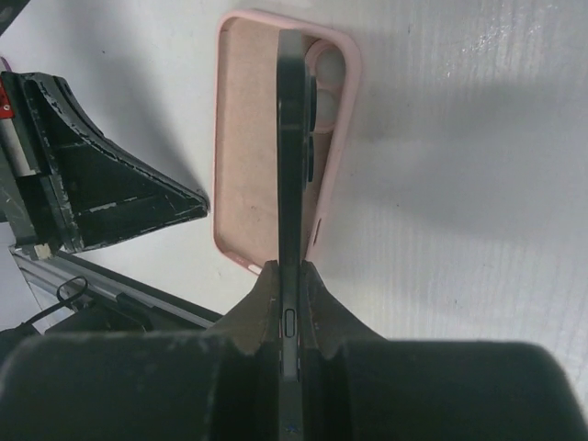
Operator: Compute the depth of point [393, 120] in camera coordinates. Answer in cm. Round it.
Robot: 16 cm
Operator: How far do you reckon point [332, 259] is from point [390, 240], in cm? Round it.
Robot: 4 cm
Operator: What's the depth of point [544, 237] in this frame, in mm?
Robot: 141 mm
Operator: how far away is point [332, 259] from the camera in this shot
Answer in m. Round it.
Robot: 0.21 m
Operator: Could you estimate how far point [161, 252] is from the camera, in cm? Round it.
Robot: 32 cm
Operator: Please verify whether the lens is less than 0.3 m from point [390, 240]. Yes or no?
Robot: yes
